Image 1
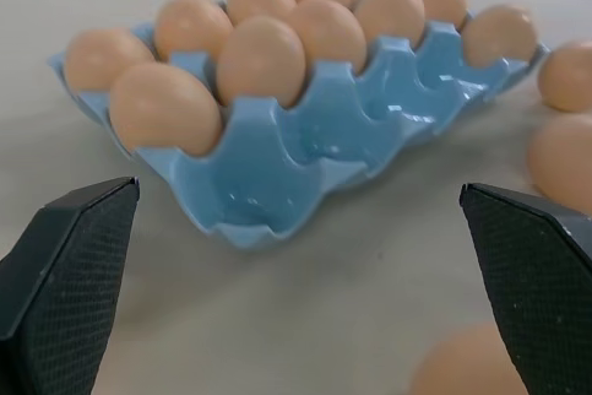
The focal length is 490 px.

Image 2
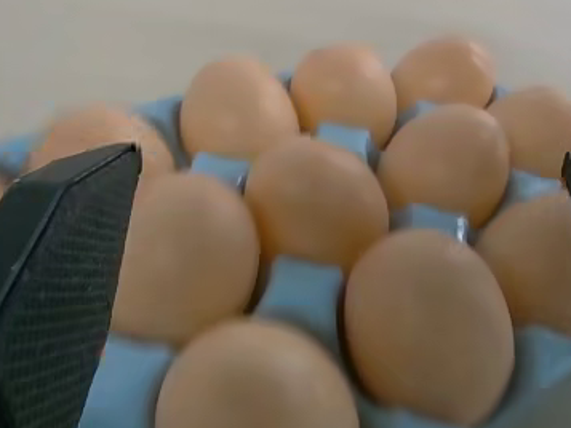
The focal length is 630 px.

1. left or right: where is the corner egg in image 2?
Right
